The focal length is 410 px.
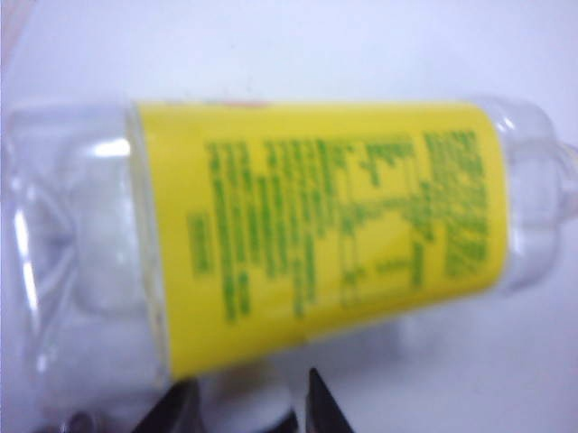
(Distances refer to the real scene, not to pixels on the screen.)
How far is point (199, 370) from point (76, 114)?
0.256 feet

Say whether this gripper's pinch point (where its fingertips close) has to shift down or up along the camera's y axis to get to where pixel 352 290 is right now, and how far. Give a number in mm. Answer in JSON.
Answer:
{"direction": "up", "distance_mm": 22}

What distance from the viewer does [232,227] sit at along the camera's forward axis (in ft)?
0.237

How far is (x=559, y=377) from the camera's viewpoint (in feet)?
0.679

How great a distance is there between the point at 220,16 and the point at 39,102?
5.8 centimetres

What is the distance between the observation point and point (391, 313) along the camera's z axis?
95mm

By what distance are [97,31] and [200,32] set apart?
2.8 cm

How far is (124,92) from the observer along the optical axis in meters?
0.117

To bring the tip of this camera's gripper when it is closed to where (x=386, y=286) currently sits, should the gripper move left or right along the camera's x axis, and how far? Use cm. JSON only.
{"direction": "right", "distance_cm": 2.9}

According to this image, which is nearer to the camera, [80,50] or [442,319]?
[80,50]

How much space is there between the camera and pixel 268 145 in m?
0.077

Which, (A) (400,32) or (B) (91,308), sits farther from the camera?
(A) (400,32)

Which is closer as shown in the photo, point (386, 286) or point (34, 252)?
point (386, 286)

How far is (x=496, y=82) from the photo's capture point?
17.8 centimetres

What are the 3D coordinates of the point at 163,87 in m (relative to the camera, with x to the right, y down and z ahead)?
(-0.038, -0.038, 0.121)

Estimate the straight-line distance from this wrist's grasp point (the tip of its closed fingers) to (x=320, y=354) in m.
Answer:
0.057

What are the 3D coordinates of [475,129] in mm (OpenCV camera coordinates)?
(44, -21, 99)

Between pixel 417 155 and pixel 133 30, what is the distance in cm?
8.7

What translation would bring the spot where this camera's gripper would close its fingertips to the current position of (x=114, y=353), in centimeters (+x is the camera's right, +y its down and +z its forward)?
(-4.3, 0.3, 2.3)

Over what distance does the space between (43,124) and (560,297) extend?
22.8cm

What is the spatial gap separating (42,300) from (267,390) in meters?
0.066

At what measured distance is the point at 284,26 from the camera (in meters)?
0.136

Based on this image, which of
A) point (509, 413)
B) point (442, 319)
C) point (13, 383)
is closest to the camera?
point (13, 383)

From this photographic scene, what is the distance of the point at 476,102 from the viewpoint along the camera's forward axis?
173mm

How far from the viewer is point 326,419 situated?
7.9cm

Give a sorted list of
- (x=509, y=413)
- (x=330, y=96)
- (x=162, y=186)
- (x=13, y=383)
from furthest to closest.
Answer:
(x=509, y=413) > (x=330, y=96) > (x=13, y=383) > (x=162, y=186)

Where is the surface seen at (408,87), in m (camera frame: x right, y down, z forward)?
(0.044, -0.049, 0.158)
